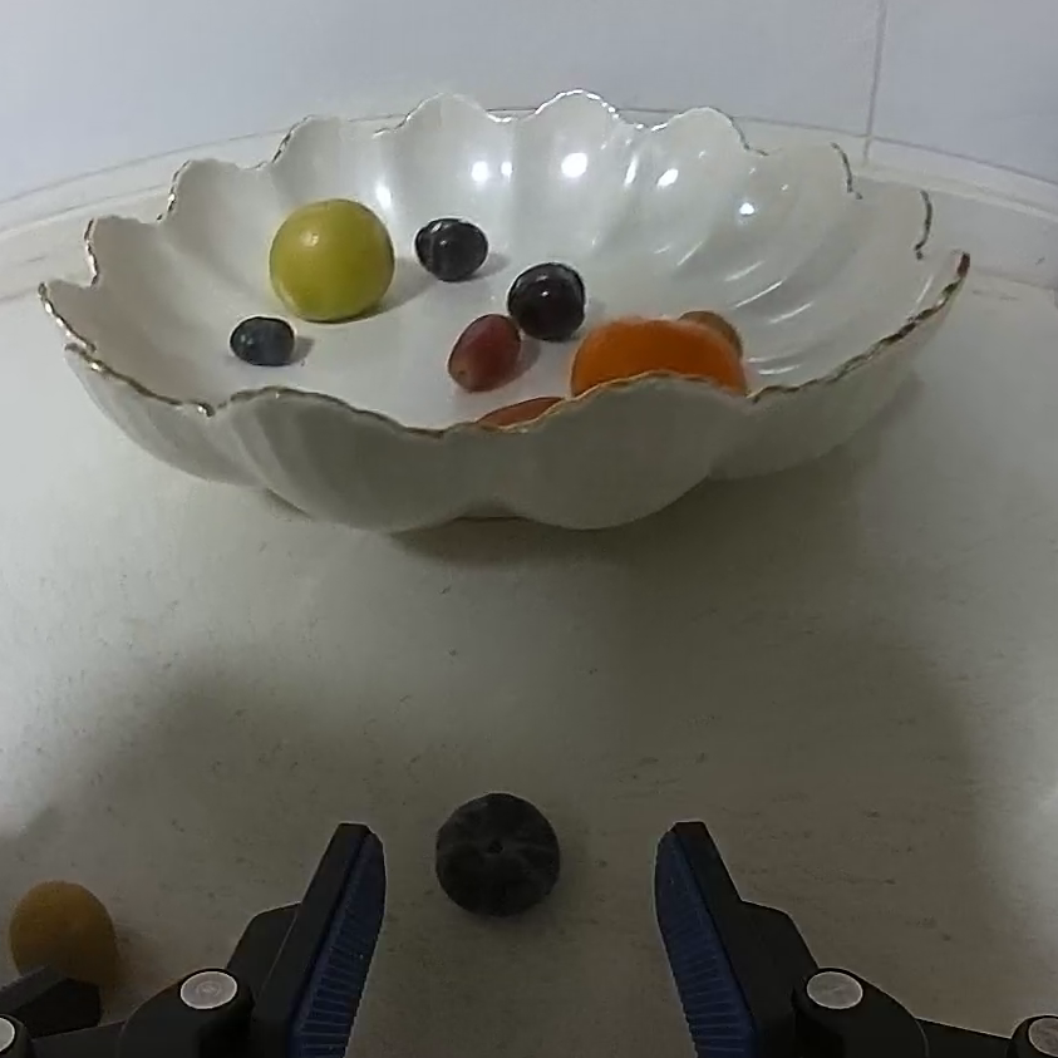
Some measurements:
**Question:** Tell me the width of the small dark round fruit at pixel (x=497, y=845) in the real world. Answer in millimetres.
**Answer:** 22 mm

**Question:** Give me the depth of the small dark round fruit at pixel (x=497, y=845). Answer in millimetres.
**Answer:** 132 mm

**Question:** How far is the small dark round fruit at pixel (x=497, y=845) to the orange fruit at pixel (x=636, y=347)? Answer in millimetres.
**Answer:** 125 mm

**Question:** I need to know which is nearer the camera, the orange fruit at pixel (x=636, y=347) or the white scalloped bowl.
**Answer:** The orange fruit

